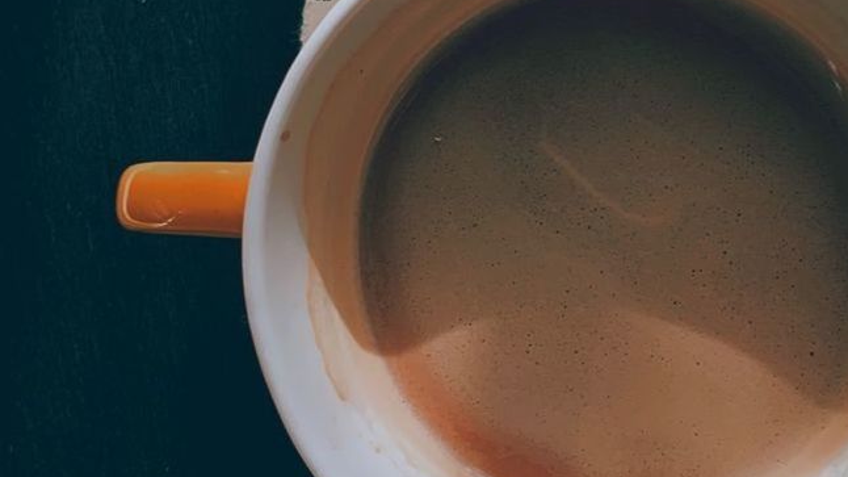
depth of the white ceramic cup (inches): 10.0
camera-to-spot at pixel (773, 455) distance (inches): 10.2
the cup handle @ (184, 197) observed depth (inches): 9.2
distance from the white ceramic cup @ (365, 393) to the cup handle @ (184, 197) (inches): 1.6
measured depth of the spot at pixel (420, 121) (inches): 10.5
Euclidean distance the spot at pixel (420, 121) to the spot at pixel (773, 455) (inches): 2.7
the spot at pixel (692, 292) z-depth (inches): 10.3
distance camera to the spot at pixel (810, 70) (inches): 10.4
